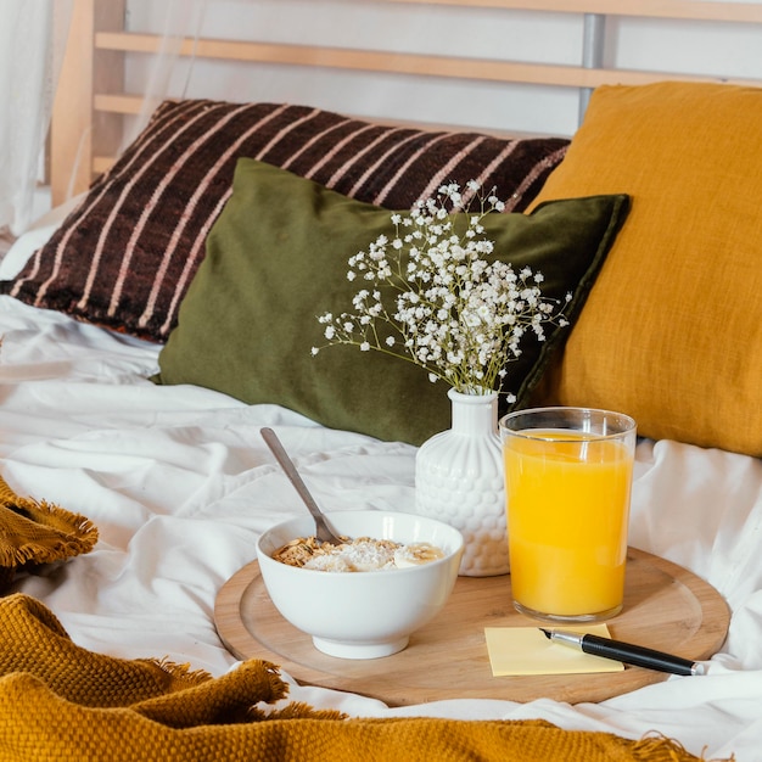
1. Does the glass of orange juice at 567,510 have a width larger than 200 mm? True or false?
False.
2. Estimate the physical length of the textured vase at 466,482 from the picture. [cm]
12.5 cm.
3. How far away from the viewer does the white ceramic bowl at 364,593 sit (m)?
1.070 m.
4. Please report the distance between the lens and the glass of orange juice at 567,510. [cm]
114.7 cm.
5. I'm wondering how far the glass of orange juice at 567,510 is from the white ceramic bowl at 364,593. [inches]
6.1 in.
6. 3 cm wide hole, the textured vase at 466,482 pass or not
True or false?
False.
